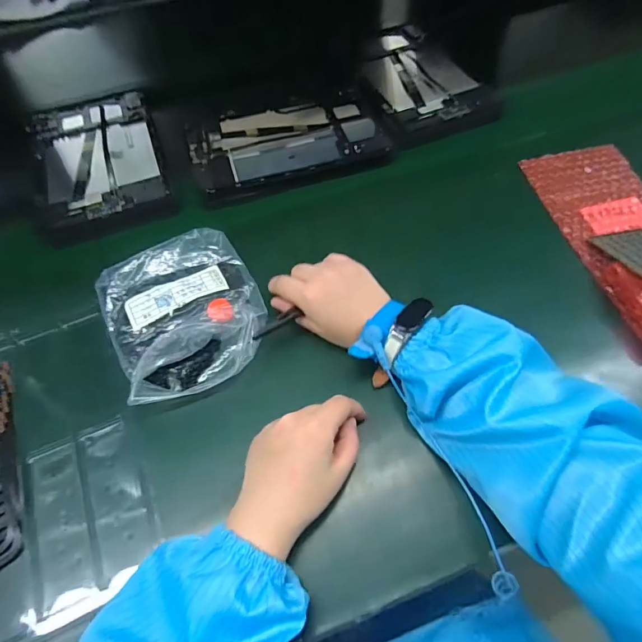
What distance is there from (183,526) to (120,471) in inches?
2.71

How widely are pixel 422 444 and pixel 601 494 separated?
5.03 inches

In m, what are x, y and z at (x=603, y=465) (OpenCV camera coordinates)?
(0.178, 0.091, 0.277)

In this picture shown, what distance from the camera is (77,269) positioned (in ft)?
1.533

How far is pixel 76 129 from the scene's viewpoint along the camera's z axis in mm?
590

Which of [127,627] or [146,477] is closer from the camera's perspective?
[127,627]

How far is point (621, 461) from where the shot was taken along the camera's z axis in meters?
0.274

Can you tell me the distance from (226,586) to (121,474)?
0.146 m

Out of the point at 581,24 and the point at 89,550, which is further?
the point at 581,24

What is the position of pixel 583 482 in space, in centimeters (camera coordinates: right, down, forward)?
(16.6, 10.2, 27.8)

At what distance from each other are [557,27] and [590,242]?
1.235 metres

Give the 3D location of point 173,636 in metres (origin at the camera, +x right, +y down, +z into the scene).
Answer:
(-0.085, 0.182, 0.254)

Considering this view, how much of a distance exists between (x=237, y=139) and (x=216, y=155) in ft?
0.129

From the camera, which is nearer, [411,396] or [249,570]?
[249,570]

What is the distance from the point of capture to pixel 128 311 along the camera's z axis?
42.4cm

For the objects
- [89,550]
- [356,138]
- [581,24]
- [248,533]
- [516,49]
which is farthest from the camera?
[516,49]

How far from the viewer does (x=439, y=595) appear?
0.419 m

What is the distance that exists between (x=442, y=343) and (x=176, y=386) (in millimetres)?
232

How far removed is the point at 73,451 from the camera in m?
0.361

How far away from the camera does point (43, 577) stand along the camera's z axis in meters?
0.320

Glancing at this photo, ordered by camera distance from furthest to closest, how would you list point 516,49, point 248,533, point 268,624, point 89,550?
point 516,49 > point 89,550 > point 248,533 > point 268,624

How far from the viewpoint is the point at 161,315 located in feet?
1.380

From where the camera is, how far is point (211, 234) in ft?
1.573
